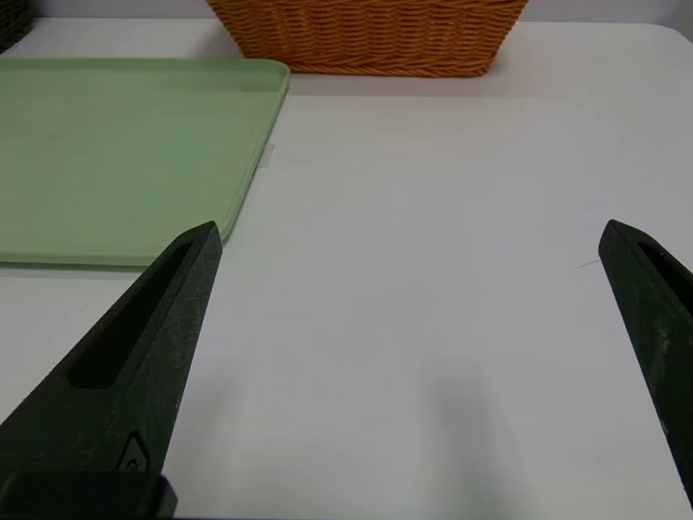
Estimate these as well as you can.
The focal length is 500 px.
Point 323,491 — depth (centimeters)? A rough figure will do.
18cm
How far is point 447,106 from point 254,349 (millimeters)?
268mm
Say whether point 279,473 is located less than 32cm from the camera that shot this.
Yep
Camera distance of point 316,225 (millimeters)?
294mm
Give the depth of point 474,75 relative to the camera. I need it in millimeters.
440mm
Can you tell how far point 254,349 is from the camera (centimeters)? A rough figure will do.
23cm
